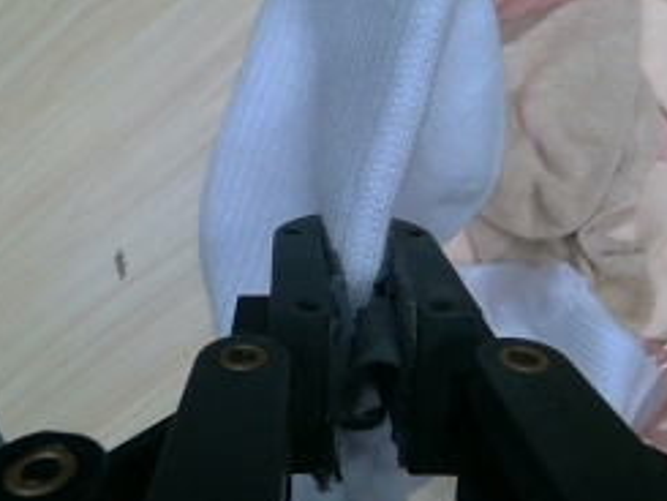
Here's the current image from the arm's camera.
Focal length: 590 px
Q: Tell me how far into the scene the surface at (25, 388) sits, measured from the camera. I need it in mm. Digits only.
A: 318
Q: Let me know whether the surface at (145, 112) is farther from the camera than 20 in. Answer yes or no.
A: No
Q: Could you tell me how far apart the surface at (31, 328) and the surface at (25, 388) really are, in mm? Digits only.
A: 33
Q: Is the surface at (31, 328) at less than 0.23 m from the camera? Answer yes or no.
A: No
